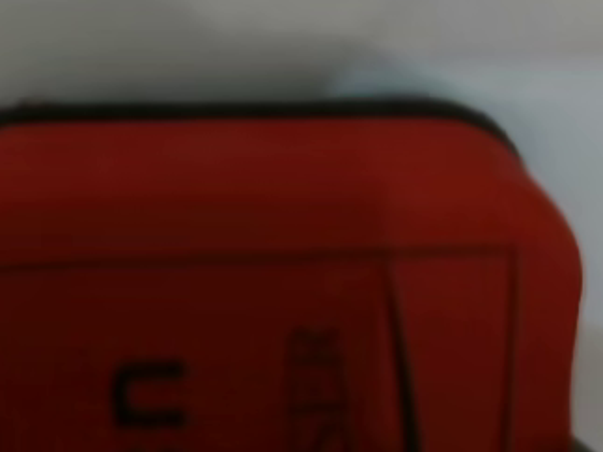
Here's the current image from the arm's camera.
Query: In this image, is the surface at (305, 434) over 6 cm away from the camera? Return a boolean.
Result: true
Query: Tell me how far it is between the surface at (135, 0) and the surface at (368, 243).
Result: 3.0 cm
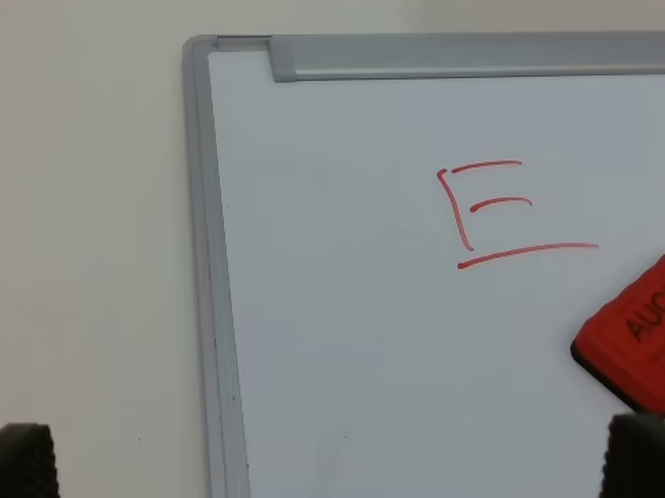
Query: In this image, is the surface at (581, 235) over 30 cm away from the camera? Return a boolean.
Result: true
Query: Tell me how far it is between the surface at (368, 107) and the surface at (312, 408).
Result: 22.1 cm
